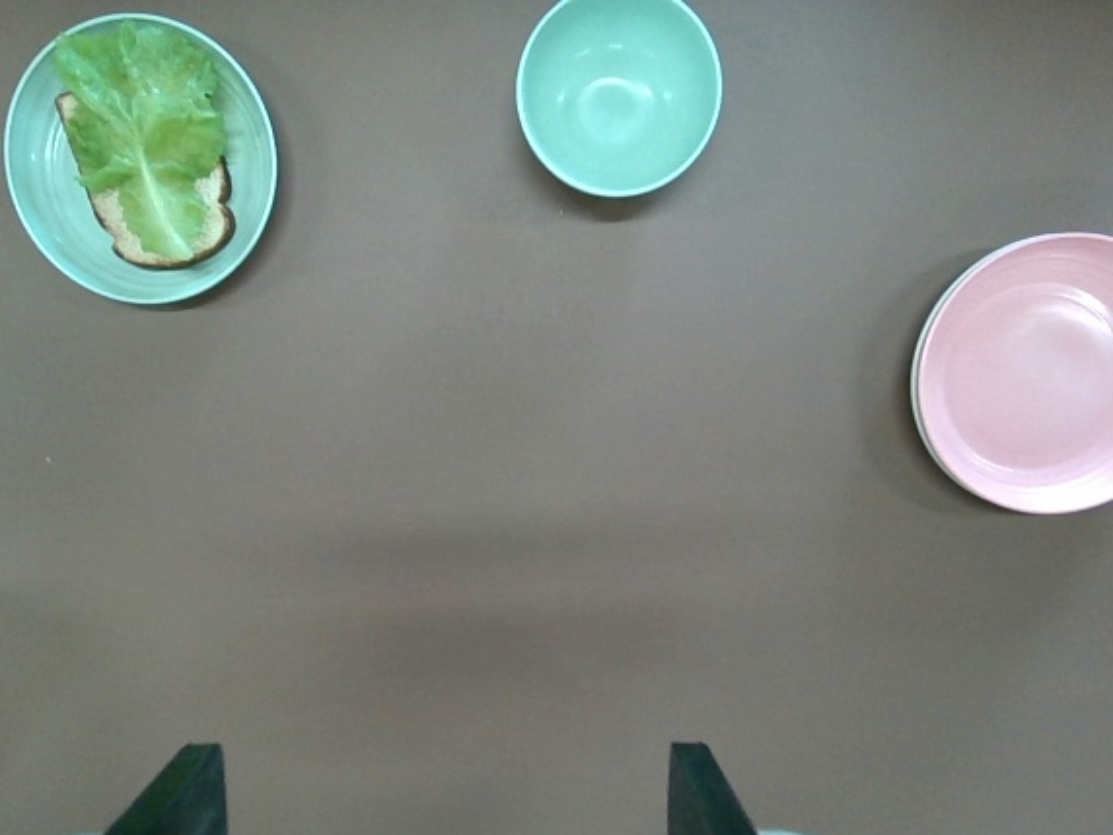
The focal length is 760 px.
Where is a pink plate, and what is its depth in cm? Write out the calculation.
Position in the image: (1016, 345)
Edges: (1012, 246), (1012, 508)
Apparent span = 508 - 246 = 262 px
True span ≈ 18.7 cm
Depth = focal length * true span / apparent span = 760 * 18.7 / 262 = 54.2 cm
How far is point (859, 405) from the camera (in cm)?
56.6
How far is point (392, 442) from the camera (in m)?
0.585
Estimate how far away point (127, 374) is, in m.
0.588
